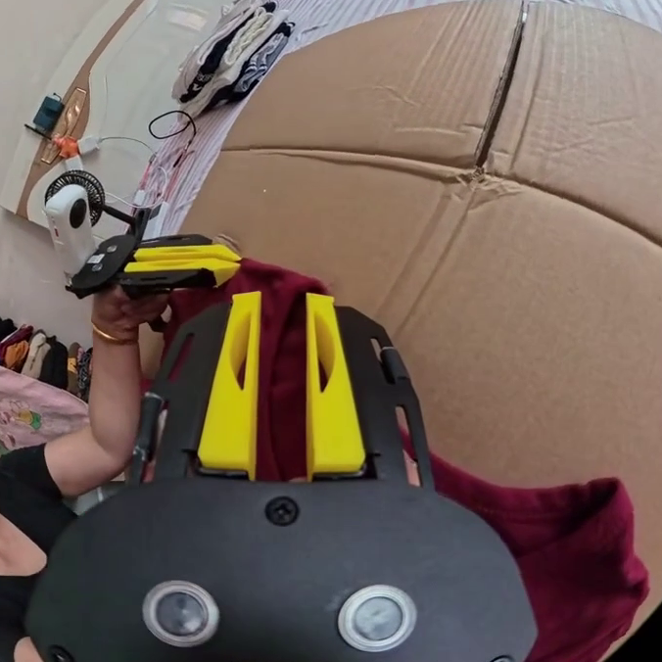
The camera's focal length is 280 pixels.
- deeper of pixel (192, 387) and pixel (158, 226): pixel (158, 226)
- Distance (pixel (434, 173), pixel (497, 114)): 7.9cm
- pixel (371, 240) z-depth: 21.5cm
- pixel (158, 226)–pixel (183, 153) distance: 27.9cm
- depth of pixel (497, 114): 15.8cm
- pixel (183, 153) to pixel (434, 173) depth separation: 47.6cm
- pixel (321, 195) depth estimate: 26.1cm
